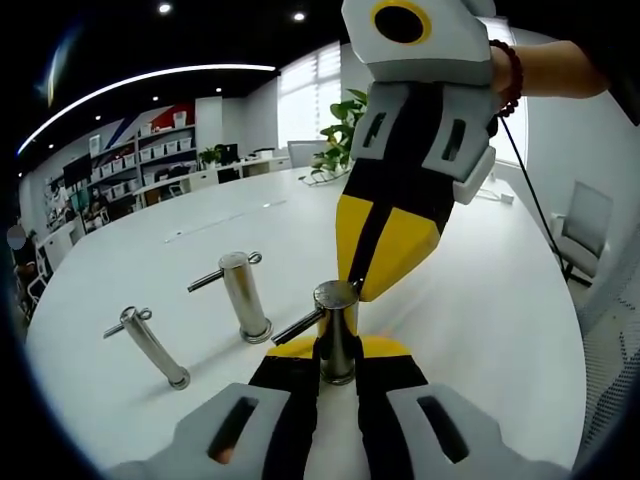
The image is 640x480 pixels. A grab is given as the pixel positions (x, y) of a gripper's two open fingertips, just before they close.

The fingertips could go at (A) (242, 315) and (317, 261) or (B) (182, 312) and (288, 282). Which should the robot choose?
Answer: B

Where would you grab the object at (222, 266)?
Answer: [[189, 331], [274, 274]]

